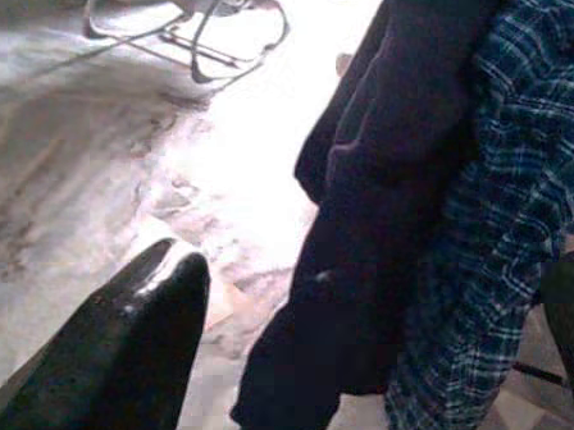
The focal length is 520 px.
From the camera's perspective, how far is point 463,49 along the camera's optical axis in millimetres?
256

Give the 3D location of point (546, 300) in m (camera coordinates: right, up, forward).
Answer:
(0.052, -0.017, 0.098)

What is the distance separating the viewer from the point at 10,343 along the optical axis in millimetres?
925

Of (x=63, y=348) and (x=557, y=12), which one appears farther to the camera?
(x=557, y=12)

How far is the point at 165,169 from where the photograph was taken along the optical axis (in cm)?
135.2

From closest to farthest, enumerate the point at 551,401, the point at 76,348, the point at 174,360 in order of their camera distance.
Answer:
1. the point at 76,348
2. the point at 174,360
3. the point at 551,401

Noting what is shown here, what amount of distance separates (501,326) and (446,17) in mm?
162

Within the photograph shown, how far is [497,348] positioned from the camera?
0.27 meters

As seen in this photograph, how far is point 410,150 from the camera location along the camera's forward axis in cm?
26.2

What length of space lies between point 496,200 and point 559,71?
70mm

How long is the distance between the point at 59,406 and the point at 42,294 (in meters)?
1.05

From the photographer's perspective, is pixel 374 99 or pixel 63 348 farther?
pixel 374 99

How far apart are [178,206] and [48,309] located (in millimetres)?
372

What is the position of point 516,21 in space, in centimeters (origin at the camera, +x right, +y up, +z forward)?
(11.2, 9.5, 24.7)

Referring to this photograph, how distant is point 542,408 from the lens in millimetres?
929

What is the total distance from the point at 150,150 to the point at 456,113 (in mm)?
1234

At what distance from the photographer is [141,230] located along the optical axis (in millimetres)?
1170

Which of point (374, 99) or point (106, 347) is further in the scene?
point (374, 99)

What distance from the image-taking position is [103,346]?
6.6 cm

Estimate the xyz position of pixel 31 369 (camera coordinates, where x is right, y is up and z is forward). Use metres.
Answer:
(-0.031, -0.019, 0.064)

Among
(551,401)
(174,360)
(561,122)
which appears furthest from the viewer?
(551,401)

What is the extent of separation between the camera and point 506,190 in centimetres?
25.8

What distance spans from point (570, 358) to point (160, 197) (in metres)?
1.23
